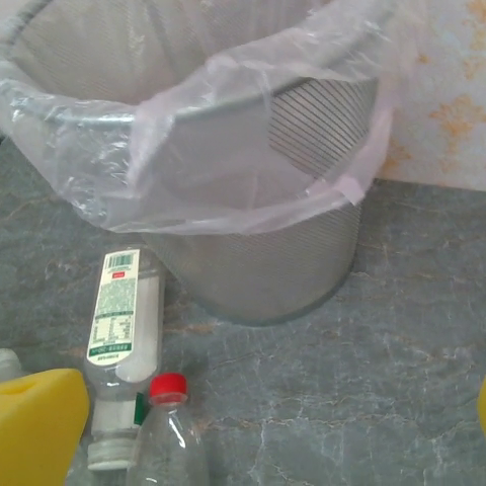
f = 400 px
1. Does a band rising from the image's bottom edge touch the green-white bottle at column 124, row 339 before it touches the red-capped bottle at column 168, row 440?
no
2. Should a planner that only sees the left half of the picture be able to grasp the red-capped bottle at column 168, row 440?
yes
